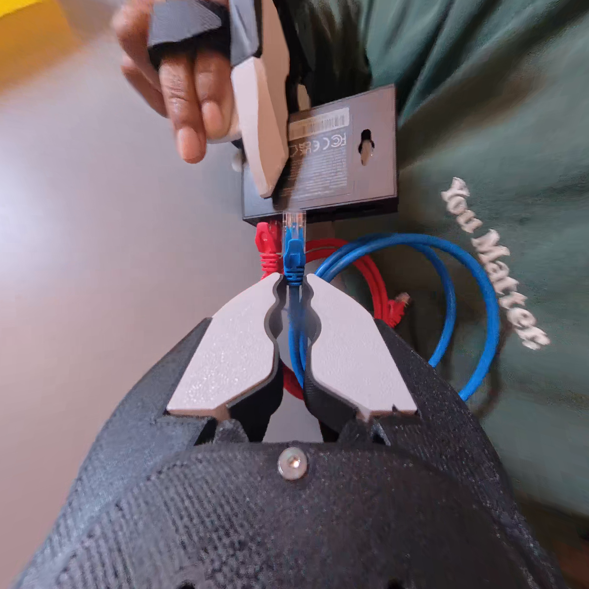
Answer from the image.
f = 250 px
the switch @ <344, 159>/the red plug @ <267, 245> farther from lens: red plug
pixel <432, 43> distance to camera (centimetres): 23.7
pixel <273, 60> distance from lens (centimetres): 11.8
